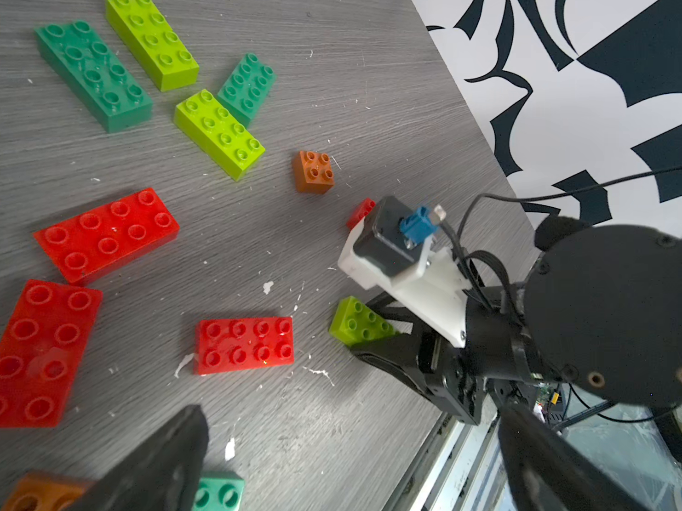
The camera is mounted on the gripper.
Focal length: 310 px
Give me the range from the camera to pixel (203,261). It's roughly 22.9 cm from the lens.
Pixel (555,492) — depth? I'd say 7.1 cm.
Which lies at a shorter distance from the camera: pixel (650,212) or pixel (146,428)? Pixel (146,428) is in front.
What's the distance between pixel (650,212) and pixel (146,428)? Looks like 77.2 cm.
